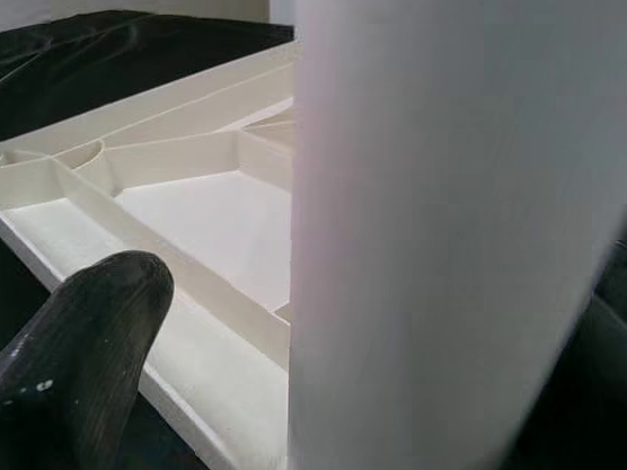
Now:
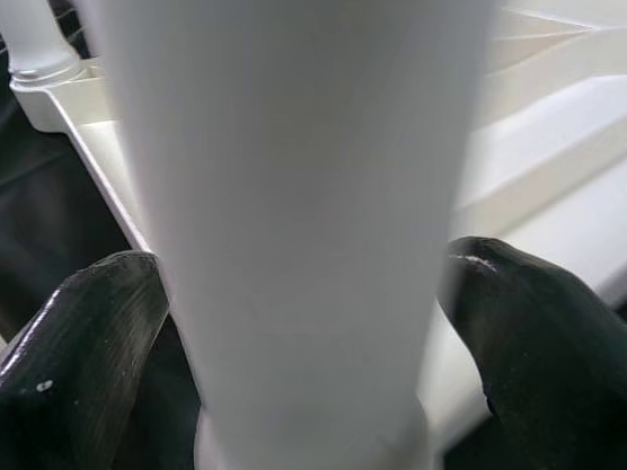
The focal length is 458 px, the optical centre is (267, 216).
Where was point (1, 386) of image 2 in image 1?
on the gripper
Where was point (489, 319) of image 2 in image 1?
on the gripper
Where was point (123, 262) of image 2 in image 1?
on the gripper
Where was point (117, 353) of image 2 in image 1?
on the gripper
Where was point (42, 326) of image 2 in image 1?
on the gripper
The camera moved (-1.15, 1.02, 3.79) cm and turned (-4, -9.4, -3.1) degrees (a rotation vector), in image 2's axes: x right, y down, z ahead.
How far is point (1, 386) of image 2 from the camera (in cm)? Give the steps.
In image 1: it moves with the camera, so can't triangulate
Depth by eye ≈ 5.7 cm
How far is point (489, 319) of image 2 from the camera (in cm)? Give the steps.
In image 1: it moves with the camera, so can't triangulate
Depth by eye ≈ 7.8 cm
